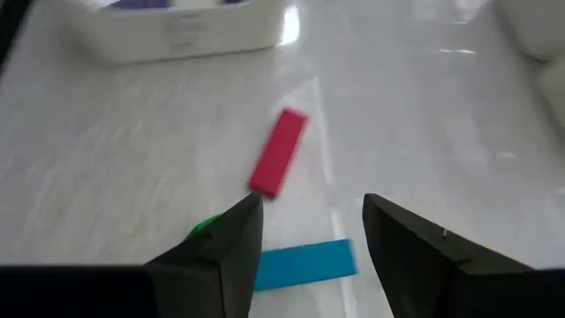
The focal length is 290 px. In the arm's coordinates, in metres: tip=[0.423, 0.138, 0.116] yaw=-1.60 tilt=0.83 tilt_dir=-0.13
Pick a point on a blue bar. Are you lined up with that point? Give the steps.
Blue bar: at (304, 263)
Spot straight below the gripper: (281, 250)
Offset right in the picture ≈ 0.016 m
Offset up in the picture ≈ -0.009 m
Picture right, in the arm's axes = (cos(yaw), sin(yaw)) = (cos(-1.60), sin(-1.60)) = (-0.029, -1.000)
Picture up, in the arm's axes = (-sin(yaw), cos(yaw)) = (1.000, -0.029)
Move = offset right × picture right + offset up × picture up = 0.016 × (-0.029, -1.000) + (-0.009) × (1.000, -0.029) = (-0.009, -0.016) m
Target = tip + move = (0.423, 0.138) + (-0.009, -0.016) = (0.414, 0.122) m
Length of the move = √((-0.009)² + (-0.016)²) = 0.018 m
Lined up (within 0.02 m)? 0.018 < 0.02, so yes
